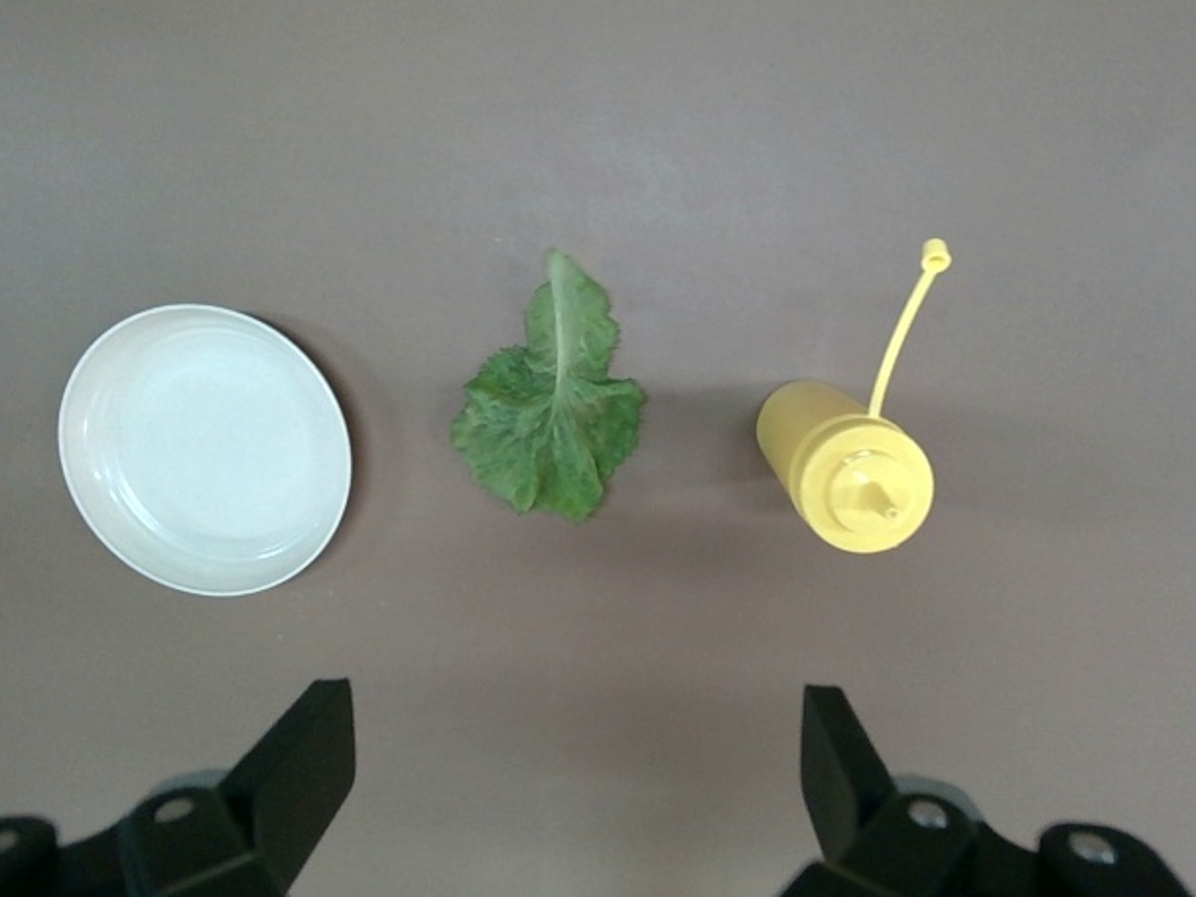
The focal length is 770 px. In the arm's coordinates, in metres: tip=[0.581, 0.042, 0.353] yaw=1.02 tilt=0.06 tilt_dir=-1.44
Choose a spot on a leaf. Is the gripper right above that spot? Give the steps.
Leaf: pixel (544, 428)
Spot straight below the gripper: (637, 436)
Error right in the picture ≈ -0.060 m
Error up in the picture ≈ 0.008 m
Picture right, in the arm's axes = (cos(yaw), sin(yaw)) = (cos(1.02), sin(1.02)) = (0.523, 0.852)
Picture up, in the arm's axes = (-sin(yaw), cos(yaw)) = (-0.852, 0.523)
Move = error right · picture right + error up · picture up = -0.060 · (0.523, 0.852) + 0.008 · (-0.852, 0.523) = (-0.038, -0.047) m
New position = tip + move = (0.581, 0.042) + (-0.038, -0.047) = (0.543, -0.005) m
Length of the move = √((-0.038)² + (-0.047)²) = 0.060 m
Lined up (within 0.02 m)? 0.060 ≥ 0.02, so no
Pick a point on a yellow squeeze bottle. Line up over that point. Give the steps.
Yellow squeeze bottle: pixel (856, 478)
Spot straight below the gripper: (637, 436)
Error right in the picture ≈ 0.104 m
Error up in the picture ≈ 0.008 m (measured in the arm's xy plane; from this camera angle, the point appears below the landing spot)
Picture right, in the arm's axes = (cos(yaw), sin(yaw)) = (cos(1.02), sin(1.02)) = (0.523, 0.852)
Picture up, in the arm's axes = (-sin(yaw), cos(yaw)) = (-0.852, 0.523)
Move = error right · picture right + error up · picture up = 0.104 · (0.523, 0.852) + 0.008 · (-0.852, 0.523) = (0.048, 0.093) m
New position = tip + move = (0.581, 0.042) + (0.048, 0.093) = (0.629, 0.135) m
Length of the move = √(0.048² + 0.093²) = 0.105 m
Lined up before the move (within 0.02 m)? 0.105 ≥ 0.02, so no
